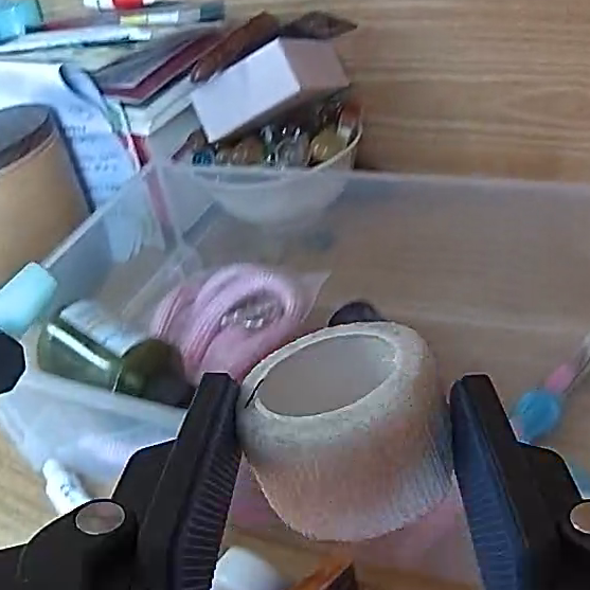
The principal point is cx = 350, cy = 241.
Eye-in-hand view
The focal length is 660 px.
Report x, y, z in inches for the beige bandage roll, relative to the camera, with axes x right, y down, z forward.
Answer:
(0.0, 1.1, 4.8)
